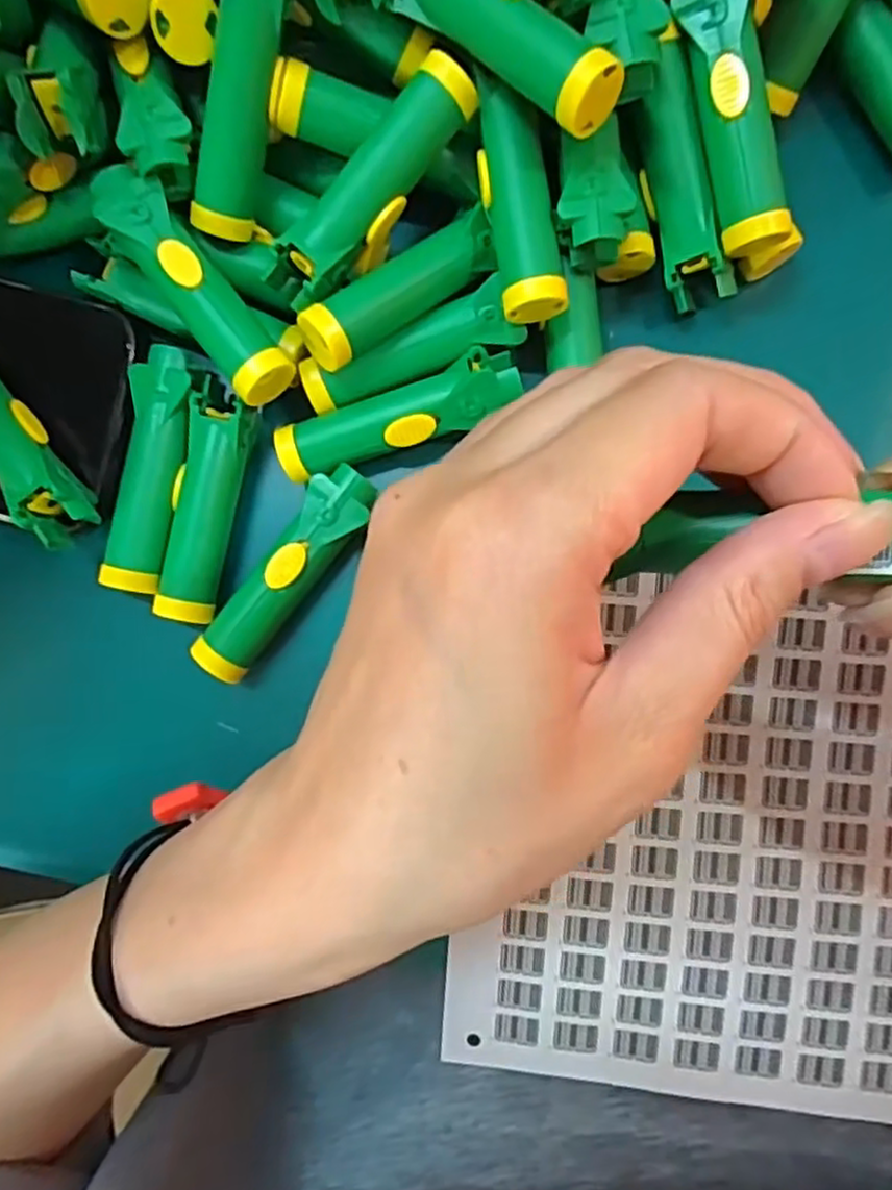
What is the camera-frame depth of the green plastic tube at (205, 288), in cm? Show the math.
Edge pixels: (102, 169), (276, 398)
True span across the view ~ 9.0 cm
Span in the image = sqrt((276 - 102)**2 + (398 - 169)**2) = 288 px
Focal length ~ 740 px
Distance = focal length * true span / span in the image = 740 * 9.0 / 288 = 23.1 cm
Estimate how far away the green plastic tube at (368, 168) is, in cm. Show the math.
Edge pixels: (471, 80), (292, 303)
True span across the view ~ 8.5 cm
Span in the image = sqrt((471 - 292)**2 + (303 - 80)**2) = 286 px
Distance = focal length * true span / span in the image = 740 * 8.5 / 286 = 22.0 cm
